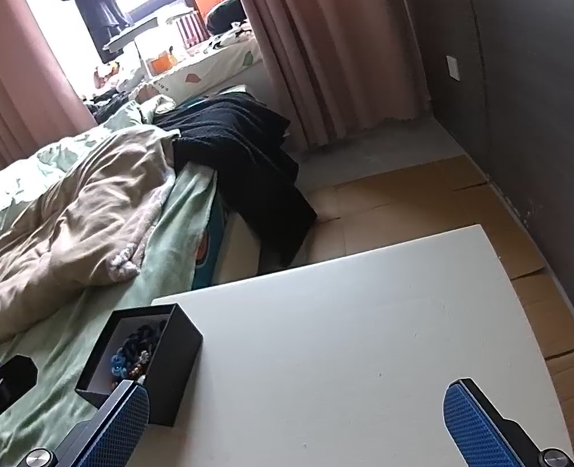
Could you figure out which of the surface at (19, 357) and the box @ (169, 364) is farther away? Return JSON.
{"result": "box @ (169, 364)"}
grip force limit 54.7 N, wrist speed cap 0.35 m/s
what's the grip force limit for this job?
54.7 N
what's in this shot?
A bare white table with an open dark box of small beaded-looking items at its left edge, next to a bed with rumpled bedding and clothes, with curtains and a dark wall behind.
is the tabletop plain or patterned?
Plain
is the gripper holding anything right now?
No, nothing between the jaws
